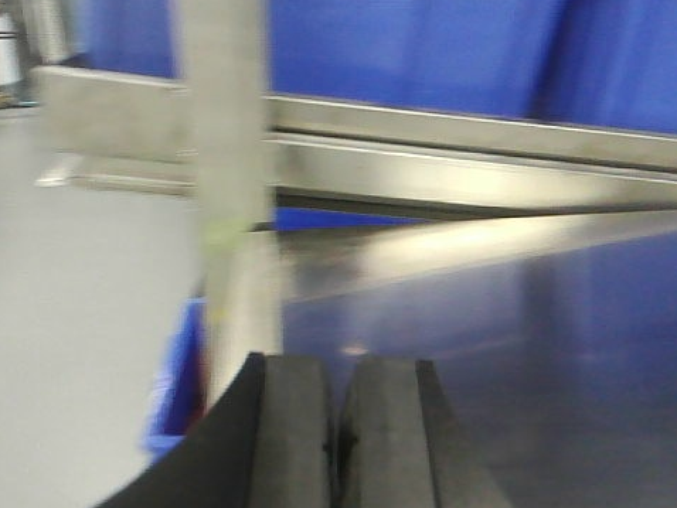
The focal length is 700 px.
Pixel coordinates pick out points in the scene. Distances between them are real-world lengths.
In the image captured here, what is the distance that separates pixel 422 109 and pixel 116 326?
1701 millimetres

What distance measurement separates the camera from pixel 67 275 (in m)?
2.369

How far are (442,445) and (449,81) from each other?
0.643 metres

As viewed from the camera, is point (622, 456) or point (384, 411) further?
point (622, 456)

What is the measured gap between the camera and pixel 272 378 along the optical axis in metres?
0.108

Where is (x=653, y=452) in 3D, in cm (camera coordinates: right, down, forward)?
(15.0, 9.4, 34.0)

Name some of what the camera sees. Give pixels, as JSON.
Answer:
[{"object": "steel tabletop", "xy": [560, 368]}]

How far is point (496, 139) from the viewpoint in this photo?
578mm

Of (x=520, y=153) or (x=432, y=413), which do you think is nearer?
(x=432, y=413)

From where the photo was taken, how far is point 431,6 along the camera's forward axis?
0.647m

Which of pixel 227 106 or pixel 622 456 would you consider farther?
pixel 227 106

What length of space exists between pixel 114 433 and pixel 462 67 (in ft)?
4.358

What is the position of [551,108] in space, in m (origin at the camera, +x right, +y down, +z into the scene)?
(0.199, -0.136, 0.660)

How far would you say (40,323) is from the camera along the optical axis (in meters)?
2.063

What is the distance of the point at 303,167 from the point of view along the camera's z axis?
587 mm

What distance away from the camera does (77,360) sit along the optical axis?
6.207 feet

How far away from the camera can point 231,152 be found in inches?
20.57
